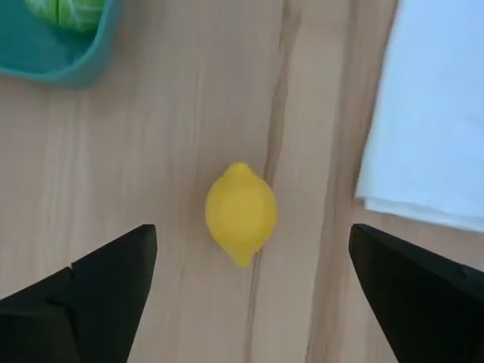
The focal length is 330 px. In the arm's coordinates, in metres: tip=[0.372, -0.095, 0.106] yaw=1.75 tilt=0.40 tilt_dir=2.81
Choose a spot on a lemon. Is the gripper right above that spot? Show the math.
Lemon: at (240, 213)
Where the gripper would land: (217, 217)
Offset right in the picture ≈ 0.012 m
Offset up in the picture ≈ 0.003 m
Picture right, in the arm's axes = (cos(yaw), sin(yaw)) = (cos(1.75), sin(1.75)) = (-0.178, 0.984)
Picture up, in the arm's axes = (-sin(yaw), cos(yaw)) = (-0.984, -0.178)
Move = offset right × picture right + offset up × picture up = 0.012 × (-0.178, 0.984) + 0.003 × (-0.984, -0.178) = (-0.005, 0.011) m
New position = tip + move = (0.372, -0.095) + (-0.005, 0.011) = (0.367, -0.084) m
Length of the move = √((-0.005)² + 0.011²) = 0.012 m
Lined up (within 0.02 m)? 0.012 < 0.02, so yes
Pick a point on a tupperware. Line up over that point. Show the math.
Tupperware: at (12, 45)
Where the gripper would land: (217, 217)
Offset right in the picture ≈ -0.117 m
Offset up in the picture ≈ 0.101 m
Picture right, in the arm's axes = (cos(yaw), sin(yaw)) = (cos(1.75), sin(1.75)) = (-0.178, 0.984)
Picture up, in the arm's axes = (-sin(yaw), cos(yaw)) = (-0.984, -0.178)
Move = offset right × picture right + offset up × picture up = -0.117 × (-0.178, 0.984) + 0.101 × (-0.984, -0.178) = (-0.079, -0.133) m
New position = tip + move = (0.372, -0.095) + (-0.079, -0.133) = (0.293, -0.228) m
Length of the move = √((-0.079)² + (-0.133)²) = 0.155 m
Lined up to begin with (within 0.02 m)? 0.155 ≥ 0.02, so no
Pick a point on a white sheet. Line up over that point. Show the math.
White sheet: at (451, 111)
Where the gripper would land: (217, 217)
Offset right in the picture ≈ 0.175 m
Offset up in the picture ≈ 0.071 m
Picture right, in the arm's axes = (cos(yaw), sin(yaw)) = (cos(1.75), sin(1.75)) = (-0.178, 0.984)
Picture up, in the arm's axes = (-sin(yaw), cos(yaw)) = (-0.984, -0.178)
Move = offset right × picture right + offset up × picture up = 0.175 × (-0.178, 0.984) + 0.071 × (-0.984, -0.178) = (-0.101, 0.160) m
New position = tip + move = (0.372, -0.095) + (-0.101, 0.160) = (0.271, 0.065) m
Length of the move = √((-0.101)² + 0.160²) = 0.189 m
Lined up to begin with (within 0.02 m)? 0.189 ≥ 0.02, so no
